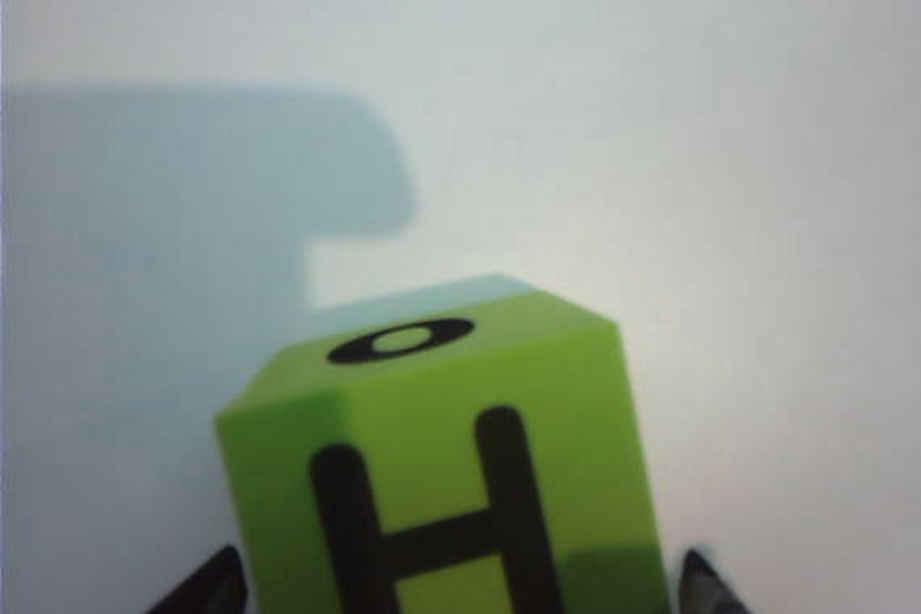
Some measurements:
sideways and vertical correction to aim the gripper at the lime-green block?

Left by 0.2 cm and up by 1.6 cm

